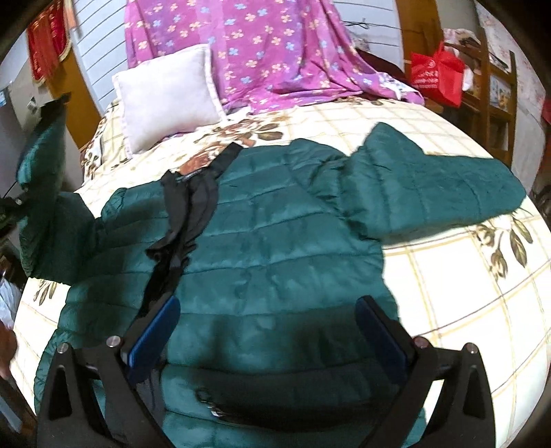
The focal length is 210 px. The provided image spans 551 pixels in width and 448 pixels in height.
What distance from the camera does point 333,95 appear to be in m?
0.68

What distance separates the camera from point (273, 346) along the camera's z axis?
0.463 ft

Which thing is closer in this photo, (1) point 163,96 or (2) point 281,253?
(2) point 281,253

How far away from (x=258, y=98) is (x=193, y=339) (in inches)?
36.19

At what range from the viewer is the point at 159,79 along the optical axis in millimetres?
545

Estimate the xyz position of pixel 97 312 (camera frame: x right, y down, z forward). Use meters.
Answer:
(-0.210, 0.096, 0.186)

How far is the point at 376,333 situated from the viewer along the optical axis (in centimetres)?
8.1

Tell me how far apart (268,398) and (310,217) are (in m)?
0.17

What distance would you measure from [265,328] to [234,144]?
31.0 centimetres

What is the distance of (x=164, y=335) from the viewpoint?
0.09 meters

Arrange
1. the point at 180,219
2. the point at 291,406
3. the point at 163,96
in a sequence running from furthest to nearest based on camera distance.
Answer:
the point at 163,96, the point at 180,219, the point at 291,406

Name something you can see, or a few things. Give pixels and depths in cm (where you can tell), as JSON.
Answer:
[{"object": "white pillow", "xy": [169, 93], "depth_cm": 57.9}, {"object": "red bag", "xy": [437, 76]}, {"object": "bed", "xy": [465, 310]}, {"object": "purple flowered blanket", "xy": [269, 52]}, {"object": "teal quilted jacket", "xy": [276, 248], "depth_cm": 20.5}]

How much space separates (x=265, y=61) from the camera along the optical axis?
675mm

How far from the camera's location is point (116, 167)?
646 mm

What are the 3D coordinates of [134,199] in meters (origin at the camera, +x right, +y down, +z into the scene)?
(-0.252, -0.068, 0.342)

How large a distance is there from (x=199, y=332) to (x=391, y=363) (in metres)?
0.14

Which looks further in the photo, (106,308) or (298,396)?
(106,308)

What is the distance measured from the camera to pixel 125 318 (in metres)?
0.18
